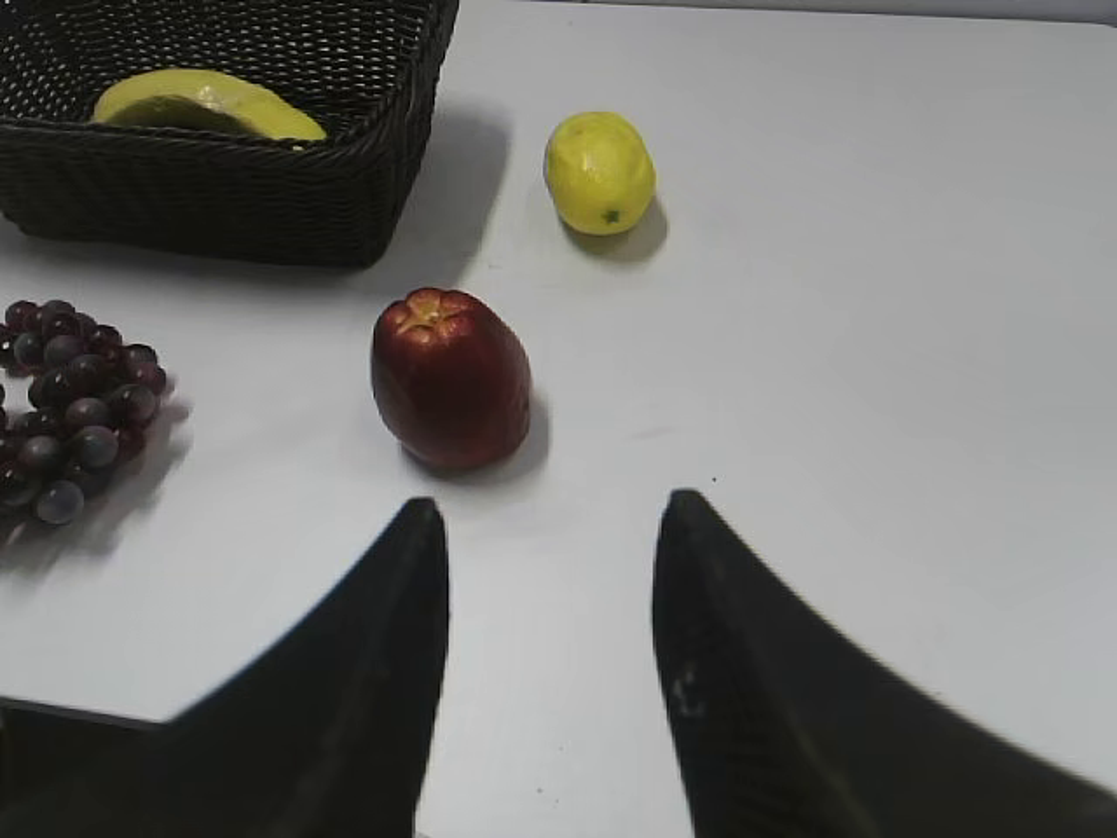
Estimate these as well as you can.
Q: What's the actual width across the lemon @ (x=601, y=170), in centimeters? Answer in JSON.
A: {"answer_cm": 6.0}
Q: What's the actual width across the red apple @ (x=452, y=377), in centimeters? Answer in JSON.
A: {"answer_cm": 7.2}
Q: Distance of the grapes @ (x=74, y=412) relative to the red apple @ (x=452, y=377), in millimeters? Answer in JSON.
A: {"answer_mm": 192}
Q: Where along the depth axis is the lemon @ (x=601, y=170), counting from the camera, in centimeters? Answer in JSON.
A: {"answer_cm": 48.1}
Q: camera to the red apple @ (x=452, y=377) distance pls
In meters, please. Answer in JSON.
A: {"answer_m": 0.370}
